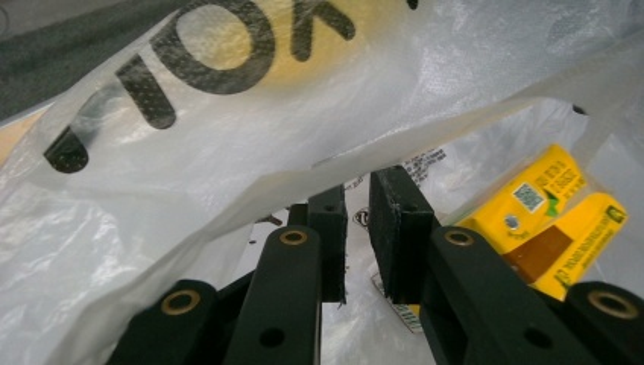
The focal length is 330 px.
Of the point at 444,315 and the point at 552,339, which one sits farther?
the point at 444,315

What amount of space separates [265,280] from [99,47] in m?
1.368

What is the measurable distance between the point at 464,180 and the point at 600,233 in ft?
0.375

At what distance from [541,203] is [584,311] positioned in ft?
0.253

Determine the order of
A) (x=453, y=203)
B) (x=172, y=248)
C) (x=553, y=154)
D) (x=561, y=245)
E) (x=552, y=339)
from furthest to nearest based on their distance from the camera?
(x=453, y=203) → (x=172, y=248) → (x=553, y=154) → (x=561, y=245) → (x=552, y=339)

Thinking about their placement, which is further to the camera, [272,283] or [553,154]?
[553,154]

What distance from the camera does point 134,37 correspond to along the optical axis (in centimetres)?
115.9

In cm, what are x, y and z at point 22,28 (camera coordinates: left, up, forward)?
(99.2, 51.1, 108.5)

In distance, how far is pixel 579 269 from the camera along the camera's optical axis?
0.113 m

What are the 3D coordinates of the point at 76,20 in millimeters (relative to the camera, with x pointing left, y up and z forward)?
(859, 567, 1144)

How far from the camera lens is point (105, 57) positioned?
1095mm

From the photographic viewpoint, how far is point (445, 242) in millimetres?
73

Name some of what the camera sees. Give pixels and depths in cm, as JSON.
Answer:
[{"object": "carton", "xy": [549, 221], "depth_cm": 11.9}]

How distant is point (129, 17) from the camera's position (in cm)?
120.0

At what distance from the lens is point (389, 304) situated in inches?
7.95

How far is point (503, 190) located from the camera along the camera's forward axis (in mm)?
124

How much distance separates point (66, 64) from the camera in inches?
41.45
